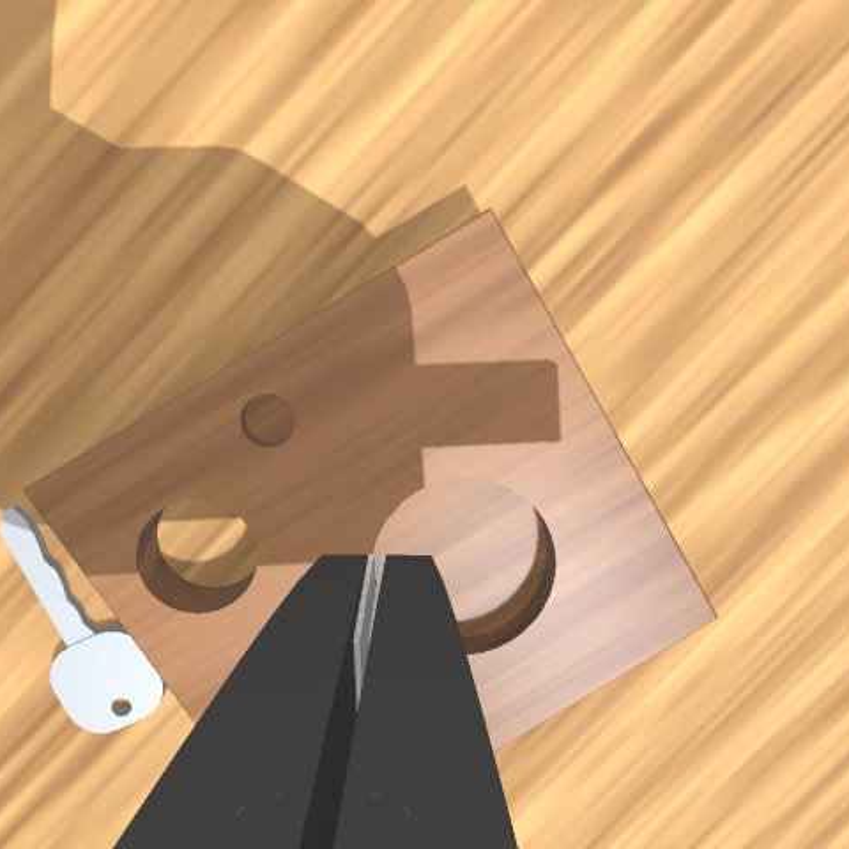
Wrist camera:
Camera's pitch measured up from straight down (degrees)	10 degrees
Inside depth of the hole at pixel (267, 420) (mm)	5 mm
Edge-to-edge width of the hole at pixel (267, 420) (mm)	10 mm
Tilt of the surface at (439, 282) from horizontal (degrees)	0 degrees
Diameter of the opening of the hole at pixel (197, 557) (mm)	22 mm
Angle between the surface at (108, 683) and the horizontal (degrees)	0 degrees
